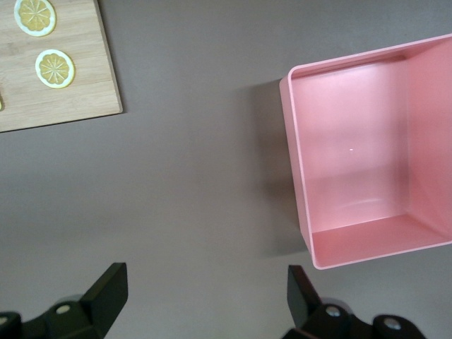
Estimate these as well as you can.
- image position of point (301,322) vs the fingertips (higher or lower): lower
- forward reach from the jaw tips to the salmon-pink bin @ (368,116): 334 mm
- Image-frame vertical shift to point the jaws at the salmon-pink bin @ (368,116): up
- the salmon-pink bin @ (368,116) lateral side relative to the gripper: right
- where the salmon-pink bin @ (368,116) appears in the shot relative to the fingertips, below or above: above
